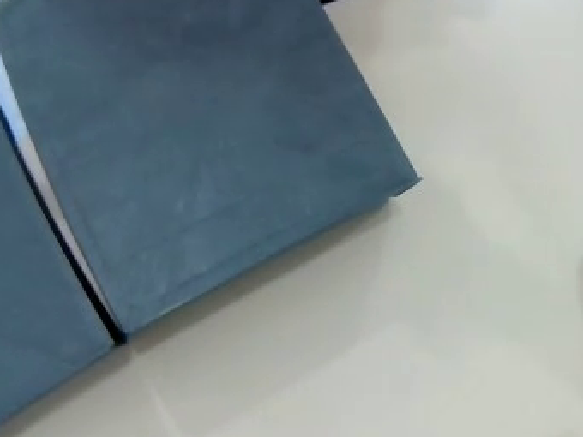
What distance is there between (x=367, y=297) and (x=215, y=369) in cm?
11.8

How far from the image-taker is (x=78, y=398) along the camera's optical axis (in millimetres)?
396

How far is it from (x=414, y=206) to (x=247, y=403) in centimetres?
19.2

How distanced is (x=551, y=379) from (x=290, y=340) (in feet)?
0.63

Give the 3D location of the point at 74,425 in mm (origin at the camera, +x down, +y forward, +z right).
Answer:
(134, 388, -150)

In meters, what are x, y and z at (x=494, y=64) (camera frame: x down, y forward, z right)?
(-0.144, 0.534, 0.179)

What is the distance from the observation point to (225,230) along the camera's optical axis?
14.90 inches

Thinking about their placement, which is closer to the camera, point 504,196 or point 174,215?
point 174,215

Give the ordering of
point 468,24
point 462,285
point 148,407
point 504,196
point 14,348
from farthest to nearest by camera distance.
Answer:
1. point 468,24
2. point 504,196
3. point 462,285
4. point 148,407
5. point 14,348

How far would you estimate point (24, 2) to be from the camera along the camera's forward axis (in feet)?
1.27

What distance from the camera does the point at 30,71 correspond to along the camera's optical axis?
37.9 centimetres

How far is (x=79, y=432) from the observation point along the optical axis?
15.20 inches

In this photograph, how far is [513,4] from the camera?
22.44 inches

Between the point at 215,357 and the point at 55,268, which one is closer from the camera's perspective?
the point at 55,268

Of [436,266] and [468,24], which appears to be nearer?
[436,266]

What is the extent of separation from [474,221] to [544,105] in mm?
145

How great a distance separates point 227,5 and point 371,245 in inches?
7.86

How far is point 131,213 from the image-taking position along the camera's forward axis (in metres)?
0.37

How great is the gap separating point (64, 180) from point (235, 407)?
0.18 m

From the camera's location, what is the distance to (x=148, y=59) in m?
0.39

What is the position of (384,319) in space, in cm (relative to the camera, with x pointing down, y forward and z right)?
(7.0, 42.7, 6.5)

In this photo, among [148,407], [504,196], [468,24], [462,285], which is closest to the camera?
[148,407]

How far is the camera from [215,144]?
0.39 metres
